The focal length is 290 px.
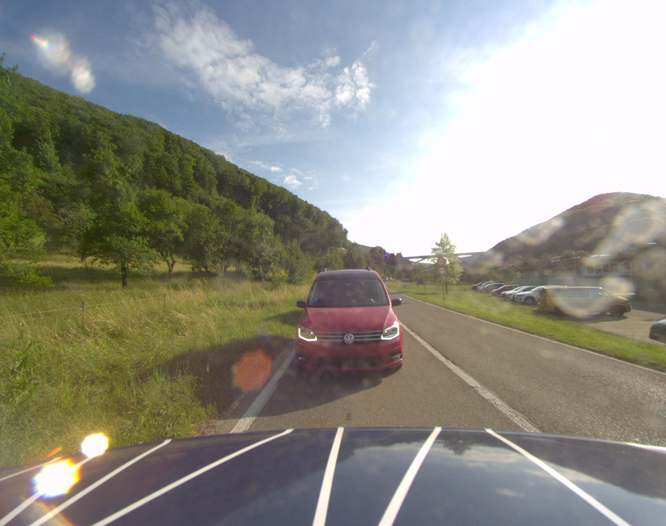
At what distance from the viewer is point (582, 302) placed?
18.2 meters

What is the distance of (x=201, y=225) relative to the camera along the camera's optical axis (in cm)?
2402

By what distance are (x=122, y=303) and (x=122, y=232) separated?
6344 millimetres

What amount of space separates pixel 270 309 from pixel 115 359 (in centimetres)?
801

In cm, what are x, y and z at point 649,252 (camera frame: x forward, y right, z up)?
(2840, 3211, 101)

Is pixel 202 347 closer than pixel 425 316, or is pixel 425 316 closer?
pixel 202 347

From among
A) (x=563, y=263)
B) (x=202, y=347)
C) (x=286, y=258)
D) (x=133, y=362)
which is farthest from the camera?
(x=563, y=263)

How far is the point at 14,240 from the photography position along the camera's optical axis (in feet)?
40.1

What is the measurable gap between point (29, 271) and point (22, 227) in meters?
1.97

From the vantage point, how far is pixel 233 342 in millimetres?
7277

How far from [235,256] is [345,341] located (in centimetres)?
2736

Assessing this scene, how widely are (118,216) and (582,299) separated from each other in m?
29.6

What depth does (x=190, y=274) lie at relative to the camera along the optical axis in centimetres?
2712

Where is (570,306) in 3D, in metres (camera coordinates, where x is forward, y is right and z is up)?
(18.36, 15.70, -2.90)

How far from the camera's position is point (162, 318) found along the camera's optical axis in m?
10.2

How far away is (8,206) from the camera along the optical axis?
38.8ft

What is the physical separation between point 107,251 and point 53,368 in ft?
51.7

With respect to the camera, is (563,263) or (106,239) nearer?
(106,239)

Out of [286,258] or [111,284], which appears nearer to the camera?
[111,284]

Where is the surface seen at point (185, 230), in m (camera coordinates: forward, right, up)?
(23.69, -11.75, 2.53)

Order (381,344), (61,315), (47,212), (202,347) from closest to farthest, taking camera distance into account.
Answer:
(381,344) < (202,347) < (61,315) < (47,212)

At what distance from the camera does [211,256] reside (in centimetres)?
2475

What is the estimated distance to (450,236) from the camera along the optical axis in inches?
1436
